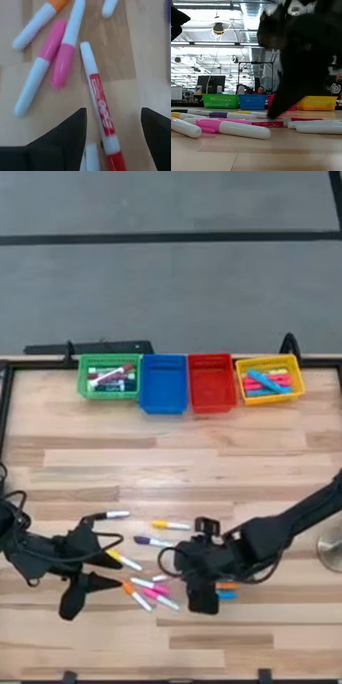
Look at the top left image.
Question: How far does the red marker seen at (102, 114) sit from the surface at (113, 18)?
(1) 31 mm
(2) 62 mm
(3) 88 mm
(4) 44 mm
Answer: (3) 88 mm

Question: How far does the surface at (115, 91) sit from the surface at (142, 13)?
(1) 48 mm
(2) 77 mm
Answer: (2) 77 mm

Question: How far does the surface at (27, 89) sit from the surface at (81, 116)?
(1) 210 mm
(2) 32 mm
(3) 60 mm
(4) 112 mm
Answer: (3) 60 mm

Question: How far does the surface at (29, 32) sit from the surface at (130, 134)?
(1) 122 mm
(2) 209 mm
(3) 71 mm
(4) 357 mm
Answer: (1) 122 mm

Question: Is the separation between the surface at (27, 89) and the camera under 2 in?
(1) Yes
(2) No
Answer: (2) No

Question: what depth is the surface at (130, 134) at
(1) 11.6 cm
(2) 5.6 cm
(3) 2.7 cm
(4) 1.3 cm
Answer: (1) 11.6 cm

